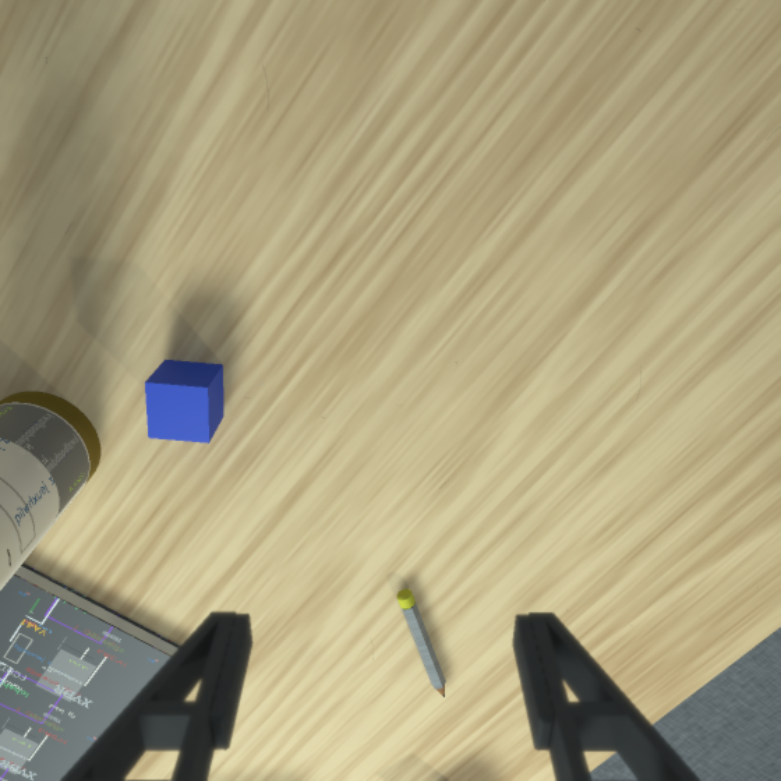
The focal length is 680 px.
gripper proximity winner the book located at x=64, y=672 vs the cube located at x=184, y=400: the cube
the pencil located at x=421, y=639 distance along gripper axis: 24.0cm
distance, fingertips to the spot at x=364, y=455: 28.9cm
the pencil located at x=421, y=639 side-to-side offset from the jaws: right: 2.2cm
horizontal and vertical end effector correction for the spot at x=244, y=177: left: 6.6cm, up: 1.5cm
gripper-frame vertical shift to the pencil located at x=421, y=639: down: 25.8cm
